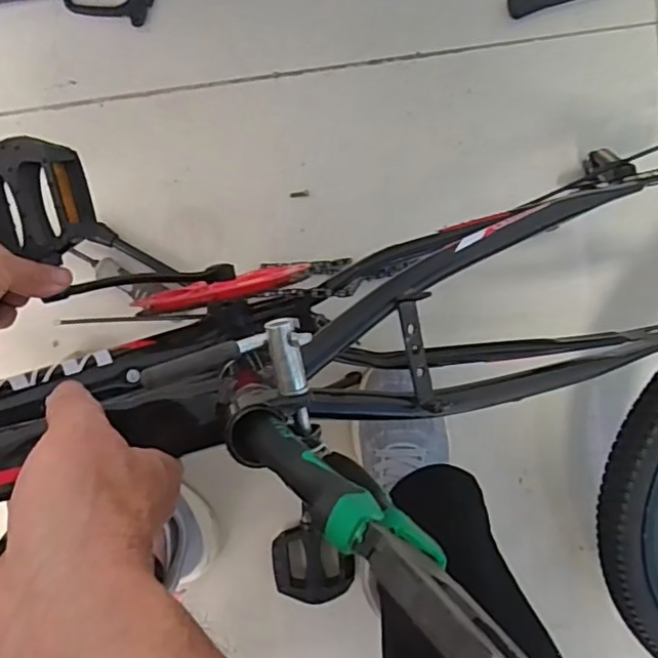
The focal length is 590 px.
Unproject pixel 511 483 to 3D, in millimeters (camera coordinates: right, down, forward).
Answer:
(205, 173, 684)

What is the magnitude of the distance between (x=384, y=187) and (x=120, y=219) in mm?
302

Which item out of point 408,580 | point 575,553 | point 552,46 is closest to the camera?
point 408,580

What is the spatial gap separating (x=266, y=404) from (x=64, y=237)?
23.9cm

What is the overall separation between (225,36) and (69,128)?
20.7 cm

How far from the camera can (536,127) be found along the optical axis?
2.095 ft

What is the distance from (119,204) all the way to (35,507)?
0.503 metres

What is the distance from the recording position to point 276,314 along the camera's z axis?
1.751ft

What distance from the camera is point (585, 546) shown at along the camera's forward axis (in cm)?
69.4

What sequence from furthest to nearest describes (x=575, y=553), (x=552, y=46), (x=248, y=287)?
(x=575, y=553), (x=552, y=46), (x=248, y=287)

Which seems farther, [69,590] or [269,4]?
[269,4]

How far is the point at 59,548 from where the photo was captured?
0.210 meters

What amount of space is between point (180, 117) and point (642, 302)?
0.548 m

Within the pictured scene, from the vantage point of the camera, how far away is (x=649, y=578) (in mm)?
610

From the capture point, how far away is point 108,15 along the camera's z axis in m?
0.630

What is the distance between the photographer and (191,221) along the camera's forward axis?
671 millimetres

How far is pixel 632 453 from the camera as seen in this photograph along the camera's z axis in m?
0.562

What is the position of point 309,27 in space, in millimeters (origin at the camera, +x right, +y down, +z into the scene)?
(-22, -328, 630)

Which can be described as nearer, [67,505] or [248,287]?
[67,505]

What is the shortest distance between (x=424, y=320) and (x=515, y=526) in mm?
250

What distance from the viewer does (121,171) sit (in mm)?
651

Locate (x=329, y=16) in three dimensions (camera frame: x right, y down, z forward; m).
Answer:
(0.000, -0.338, 0.629)

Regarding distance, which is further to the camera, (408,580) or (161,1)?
(161,1)
